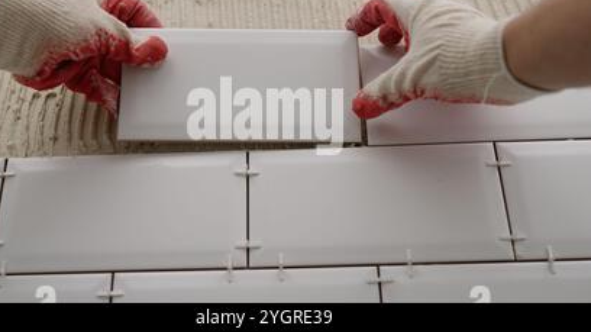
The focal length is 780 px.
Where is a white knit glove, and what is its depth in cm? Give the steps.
Position in the image: (436, 54)
Endpoints: (346, 26), (546, 92)
Span in pixels = sqrt((546 - 346)^2 + (92 - 26)^2) = 211 px
Real span: about 16.4 cm
Distance from the camera = focal length * real span / span in pixels = 780 * 16.4 / 211 = 60.6 cm
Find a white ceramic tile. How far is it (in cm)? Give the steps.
Position in the image: (251, 286)
Endpoints: (115, 289), (375, 286)
Span in pixels = sqrt((375 - 115)^2 + (289 - 286)^2) = 260 px
Real span: about 20.7 cm
Distance from the camera = focal length * real span / span in pixels = 780 * 20.7 / 260 = 62.1 cm
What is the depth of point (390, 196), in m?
0.635
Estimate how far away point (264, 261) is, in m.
0.626
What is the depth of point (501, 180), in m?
0.638
